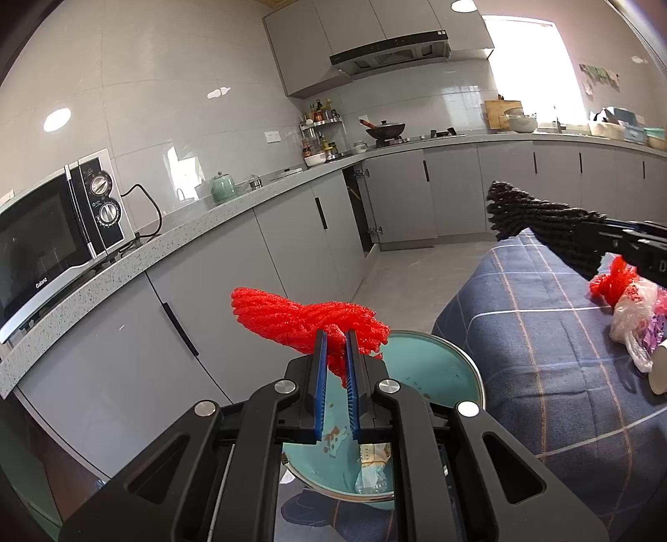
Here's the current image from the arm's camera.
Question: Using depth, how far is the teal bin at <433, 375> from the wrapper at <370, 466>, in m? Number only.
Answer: 0.176

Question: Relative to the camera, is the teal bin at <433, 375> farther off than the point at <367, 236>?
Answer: no

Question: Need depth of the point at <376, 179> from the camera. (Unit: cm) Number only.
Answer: 175.6

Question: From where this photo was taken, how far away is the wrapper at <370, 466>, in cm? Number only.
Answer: 30.7

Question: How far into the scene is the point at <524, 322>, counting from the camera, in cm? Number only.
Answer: 23.8

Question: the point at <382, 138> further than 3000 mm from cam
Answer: no

